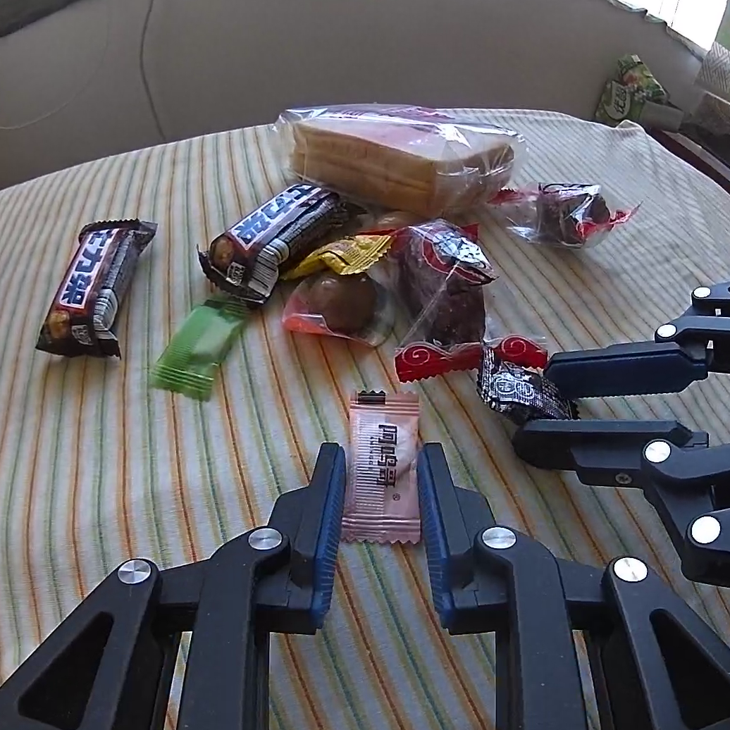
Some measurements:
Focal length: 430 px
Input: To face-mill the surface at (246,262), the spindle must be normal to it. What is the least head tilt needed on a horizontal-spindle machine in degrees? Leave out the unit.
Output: 54
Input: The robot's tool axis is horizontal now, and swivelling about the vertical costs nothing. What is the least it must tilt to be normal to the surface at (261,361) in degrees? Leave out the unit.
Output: 90
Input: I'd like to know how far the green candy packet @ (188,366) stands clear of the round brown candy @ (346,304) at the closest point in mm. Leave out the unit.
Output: 24
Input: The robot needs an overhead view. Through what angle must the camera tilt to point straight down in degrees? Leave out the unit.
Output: 38
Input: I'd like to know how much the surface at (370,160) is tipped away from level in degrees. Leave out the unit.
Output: 81
